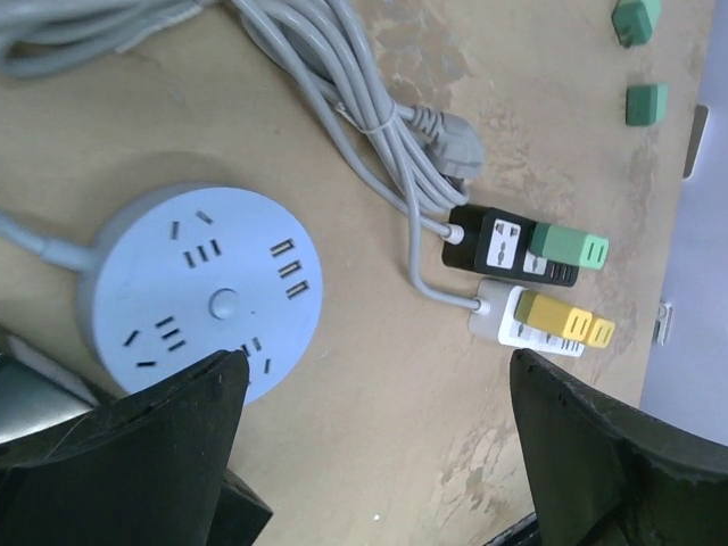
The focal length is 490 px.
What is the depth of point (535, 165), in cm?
42.7
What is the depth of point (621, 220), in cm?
56.8
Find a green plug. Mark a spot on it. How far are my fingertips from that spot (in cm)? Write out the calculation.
Where the fingertips would meet: at (376, 360), depth ~ 14.8 cm
Green plug: at (570, 248), depth ~ 35.8 cm
Ahead = object depth - fingertip depth = 35.8 - 14.8 = 21.0 cm
Right of the fingertips ~ 13.1 cm
Down from the fingertips ~ -4.6 cm
Straight-line distance = sqrt(ahead**2 + right**2 + down**2) = sqrt(21.0**2 + 13.1**2 + (-4.6)**2) = 25.2 cm
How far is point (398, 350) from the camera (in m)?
0.35
